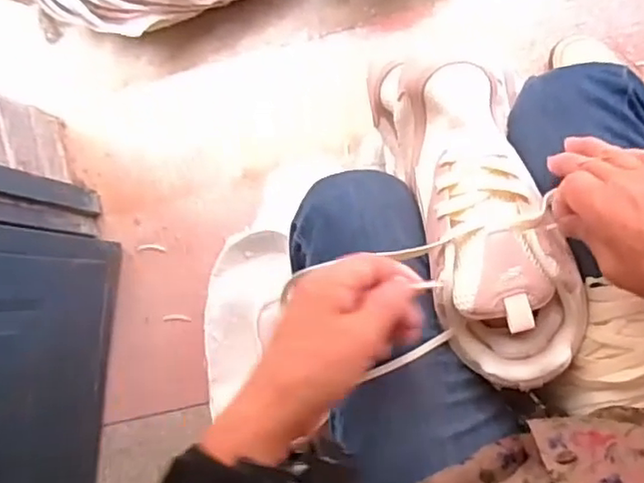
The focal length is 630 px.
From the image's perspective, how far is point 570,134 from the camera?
41.9 cm

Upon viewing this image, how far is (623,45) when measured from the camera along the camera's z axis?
2.782 feet

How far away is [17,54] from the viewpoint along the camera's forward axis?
1.136m

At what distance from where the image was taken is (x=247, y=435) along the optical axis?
0.308 meters

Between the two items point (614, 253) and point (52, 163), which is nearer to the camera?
point (614, 253)

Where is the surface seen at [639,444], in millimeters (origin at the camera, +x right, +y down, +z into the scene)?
(169, 108, 304)

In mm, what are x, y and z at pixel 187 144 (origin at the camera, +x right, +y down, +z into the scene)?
(-201, -148, 1042)

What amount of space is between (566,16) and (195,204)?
0.618m

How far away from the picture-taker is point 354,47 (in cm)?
94.2

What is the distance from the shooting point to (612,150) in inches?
14.77

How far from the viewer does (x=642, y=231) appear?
1.040 ft

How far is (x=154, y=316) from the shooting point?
1006 millimetres

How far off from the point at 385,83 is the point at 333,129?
0.457 m

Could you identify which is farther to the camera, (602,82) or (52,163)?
(52,163)

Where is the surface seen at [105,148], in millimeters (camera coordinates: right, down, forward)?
(-334, -143, 1074)

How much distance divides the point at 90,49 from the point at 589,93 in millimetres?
906

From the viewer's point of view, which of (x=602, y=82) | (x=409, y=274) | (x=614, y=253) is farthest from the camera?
(x=602, y=82)

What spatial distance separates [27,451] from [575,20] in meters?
0.946

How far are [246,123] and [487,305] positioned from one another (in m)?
0.687

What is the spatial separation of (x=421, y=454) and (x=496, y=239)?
15.8cm

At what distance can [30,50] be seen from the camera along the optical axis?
3.743 ft

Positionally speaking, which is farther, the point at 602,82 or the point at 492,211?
the point at 602,82

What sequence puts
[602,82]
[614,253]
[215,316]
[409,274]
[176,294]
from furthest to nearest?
[176,294] → [215,316] → [602,82] → [409,274] → [614,253]
